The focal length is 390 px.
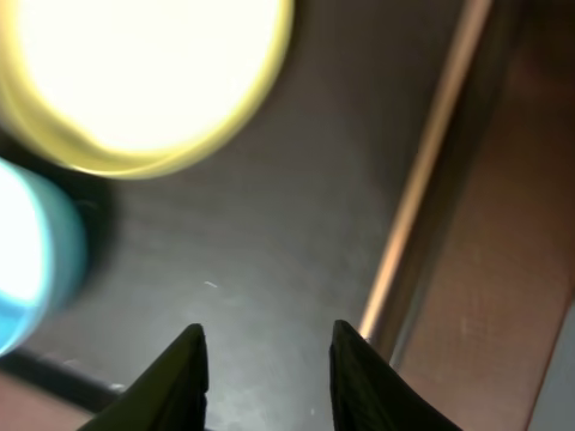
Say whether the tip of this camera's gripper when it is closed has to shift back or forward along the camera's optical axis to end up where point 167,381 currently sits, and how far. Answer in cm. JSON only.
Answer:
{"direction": "back", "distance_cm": 2.9}

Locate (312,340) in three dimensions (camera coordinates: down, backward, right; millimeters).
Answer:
(69, -215, 13)

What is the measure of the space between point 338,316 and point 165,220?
0.111m

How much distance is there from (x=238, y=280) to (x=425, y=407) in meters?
0.163

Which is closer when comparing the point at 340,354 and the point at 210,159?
the point at 340,354

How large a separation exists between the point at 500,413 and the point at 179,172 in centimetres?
21.4

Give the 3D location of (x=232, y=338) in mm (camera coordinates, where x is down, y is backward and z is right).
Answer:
(70, -220, -31)

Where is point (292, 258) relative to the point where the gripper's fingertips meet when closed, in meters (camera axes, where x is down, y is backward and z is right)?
(-0.011, -0.119, 0.009)

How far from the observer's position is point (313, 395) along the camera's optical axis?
0.216 meters

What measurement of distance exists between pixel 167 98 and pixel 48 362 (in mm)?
179

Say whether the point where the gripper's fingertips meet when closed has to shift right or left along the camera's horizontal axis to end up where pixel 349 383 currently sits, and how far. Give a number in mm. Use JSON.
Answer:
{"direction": "right", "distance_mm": 19}

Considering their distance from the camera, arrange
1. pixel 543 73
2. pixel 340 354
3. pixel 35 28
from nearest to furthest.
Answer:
pixel 340 354 → pixel 543 73 → pixel 35 28

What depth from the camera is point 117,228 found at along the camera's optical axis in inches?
8.81

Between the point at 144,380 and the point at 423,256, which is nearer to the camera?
the point at 144,380

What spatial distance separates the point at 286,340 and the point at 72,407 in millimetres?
144

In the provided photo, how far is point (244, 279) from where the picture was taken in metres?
0.217

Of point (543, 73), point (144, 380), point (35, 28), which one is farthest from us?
point (35, 28)

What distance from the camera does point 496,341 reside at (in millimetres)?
207

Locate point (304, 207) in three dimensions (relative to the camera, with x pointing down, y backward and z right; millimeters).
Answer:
(-4, -211, 9)

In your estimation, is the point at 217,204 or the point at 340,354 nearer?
the point at 340,354

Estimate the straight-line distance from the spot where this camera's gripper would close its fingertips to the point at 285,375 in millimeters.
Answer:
135

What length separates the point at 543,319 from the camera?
0.204 meters

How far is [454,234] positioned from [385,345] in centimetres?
6.8

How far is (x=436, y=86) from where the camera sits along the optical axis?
201mm

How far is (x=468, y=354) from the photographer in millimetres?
208

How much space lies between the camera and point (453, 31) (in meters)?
0.198

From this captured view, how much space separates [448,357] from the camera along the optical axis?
0.210m
